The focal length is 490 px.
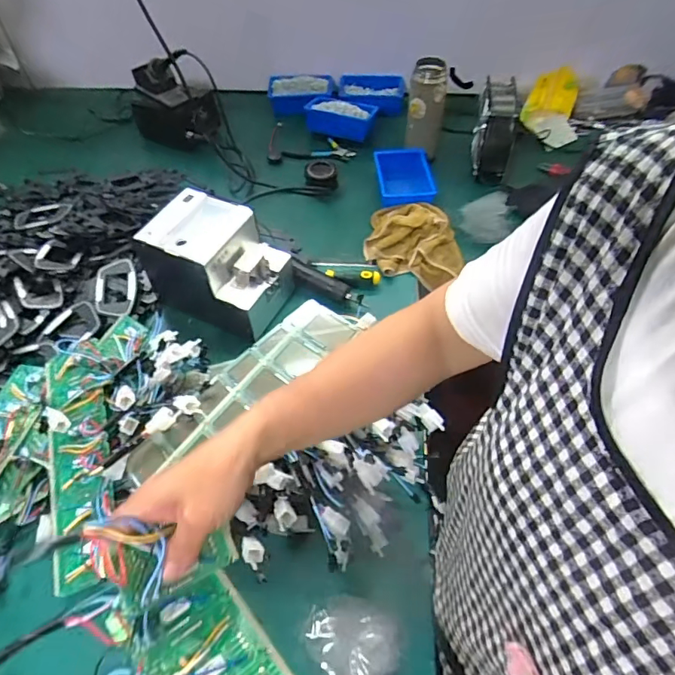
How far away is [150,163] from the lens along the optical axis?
1.035 metres

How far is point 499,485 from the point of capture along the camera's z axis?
1.019 feet

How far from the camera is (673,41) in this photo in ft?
4.322

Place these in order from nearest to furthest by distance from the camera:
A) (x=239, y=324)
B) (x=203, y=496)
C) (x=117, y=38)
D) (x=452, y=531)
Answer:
(x=203, y=496) < (x=452, y=531) < (x=239, y=324) < (x=117, y=38)

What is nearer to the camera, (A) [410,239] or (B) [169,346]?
(B) [169,346]

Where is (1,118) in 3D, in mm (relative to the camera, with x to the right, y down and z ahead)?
(-756, -493, 1102)

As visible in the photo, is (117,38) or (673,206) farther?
(117,38)

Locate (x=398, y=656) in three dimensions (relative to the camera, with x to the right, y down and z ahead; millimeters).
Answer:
(62, 321, 493)

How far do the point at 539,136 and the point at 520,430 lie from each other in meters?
0.917

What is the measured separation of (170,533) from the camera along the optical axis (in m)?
0.329

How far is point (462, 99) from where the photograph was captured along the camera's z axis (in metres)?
1.121

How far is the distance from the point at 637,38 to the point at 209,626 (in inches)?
65.76

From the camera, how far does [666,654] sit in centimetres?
21.1

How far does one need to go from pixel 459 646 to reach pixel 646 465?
0.287m

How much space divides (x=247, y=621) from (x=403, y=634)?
0.234 m

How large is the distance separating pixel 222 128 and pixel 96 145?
0.913 feet

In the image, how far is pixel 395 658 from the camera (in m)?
0.491

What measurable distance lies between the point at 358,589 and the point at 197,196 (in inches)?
22.28

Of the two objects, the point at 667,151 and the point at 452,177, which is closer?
the point at 667,151

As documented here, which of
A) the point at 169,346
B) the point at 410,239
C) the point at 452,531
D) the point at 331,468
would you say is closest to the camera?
the point at 452,531

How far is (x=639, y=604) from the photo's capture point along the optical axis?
22.1 cm

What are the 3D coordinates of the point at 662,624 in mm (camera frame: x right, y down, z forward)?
(141, 125, 212)

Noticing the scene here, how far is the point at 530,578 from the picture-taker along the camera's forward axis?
0.945 feet
